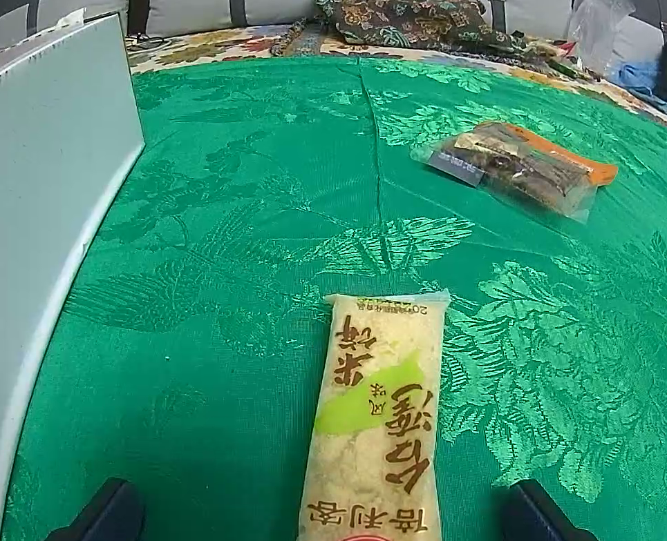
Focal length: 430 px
point (207, 326)-point (548, 468) closer to camera: Point (548, 468).
point (562, 268) depth from viewpoint: 17.8 centimeters.
direct distance point (341, 417)–point (207, 326): 6.5 centimeters.
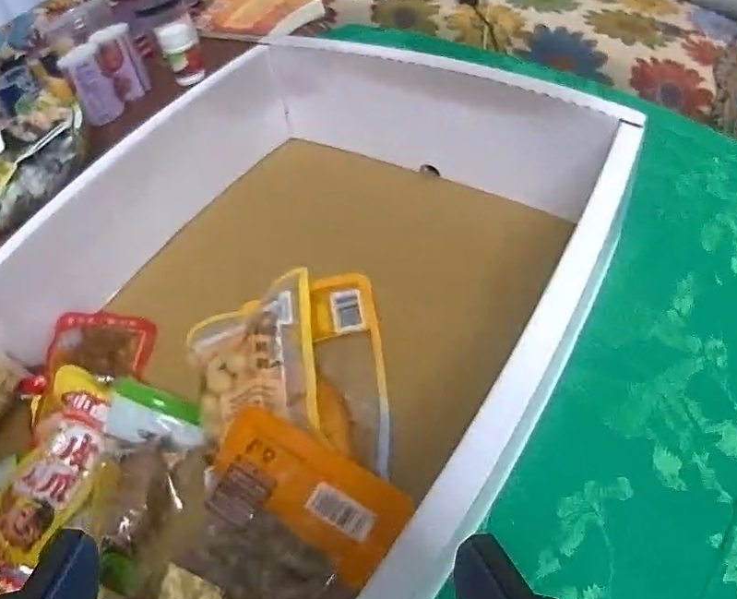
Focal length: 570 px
point (512, 371)-point (706, 469) closer to camera: Point (512, 371).
point (639, 580) depth from viewpoint: 24.0 centimeters.
direct distance point (512, 371)–point (659, 521): 14.3 centimeters.
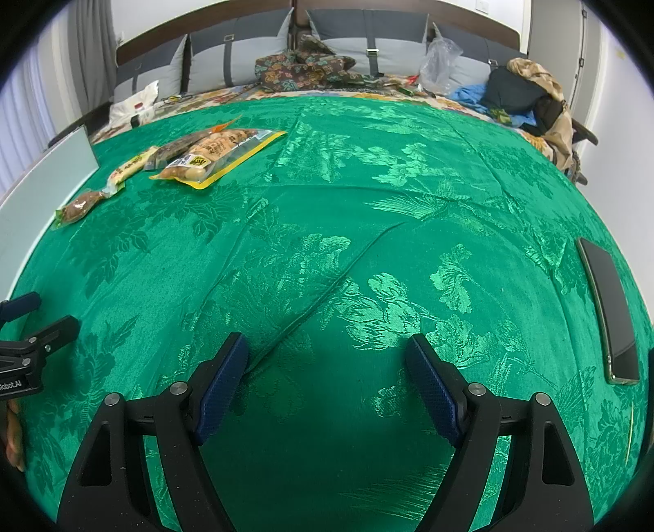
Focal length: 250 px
point (274, 389)-point (312, 213) closer to camera: Point (274, 389).
point (269, 451) depth from viewpoint: 8.9 centimeters.
direct distance point (269, 451)–point (286, 473): 1.3 centimeters.
